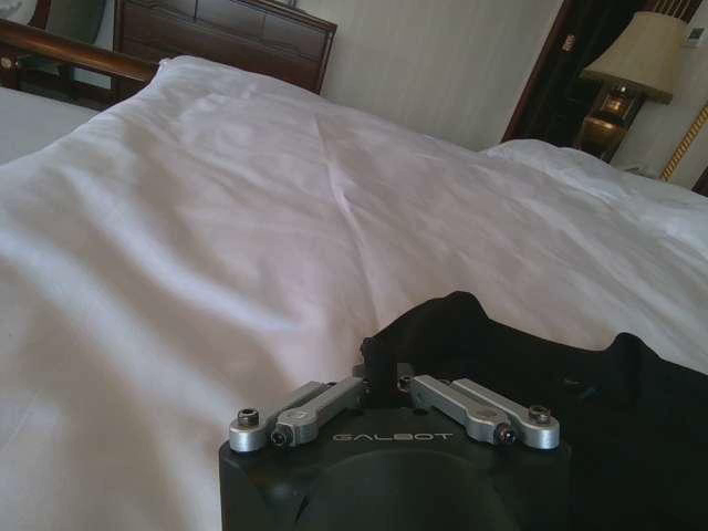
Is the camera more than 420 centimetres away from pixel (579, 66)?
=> no
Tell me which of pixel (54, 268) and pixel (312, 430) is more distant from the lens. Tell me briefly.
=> Looking at pixel (54, 268) and pixel (312, 430), the one further back is pixel (54, 268).
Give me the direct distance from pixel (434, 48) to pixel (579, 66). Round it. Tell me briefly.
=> The distance from pixel (434, 48) to pixel (579, 66) is 106 centimetres.
